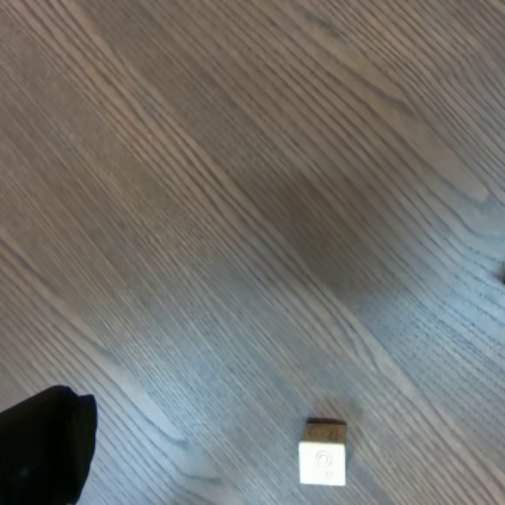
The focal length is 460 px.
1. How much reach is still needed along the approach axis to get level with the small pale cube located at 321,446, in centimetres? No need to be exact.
14 centimetres.
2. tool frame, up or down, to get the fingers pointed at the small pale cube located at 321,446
Down.
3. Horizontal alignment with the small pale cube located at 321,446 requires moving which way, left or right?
Right.
